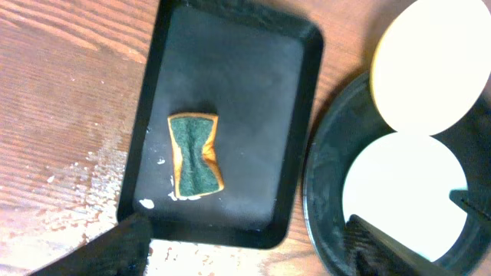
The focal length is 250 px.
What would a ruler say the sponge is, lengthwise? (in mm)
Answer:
94mm
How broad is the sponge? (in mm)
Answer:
47mm
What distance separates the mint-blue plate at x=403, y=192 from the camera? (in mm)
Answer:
369mm
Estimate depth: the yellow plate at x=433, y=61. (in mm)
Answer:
331mm
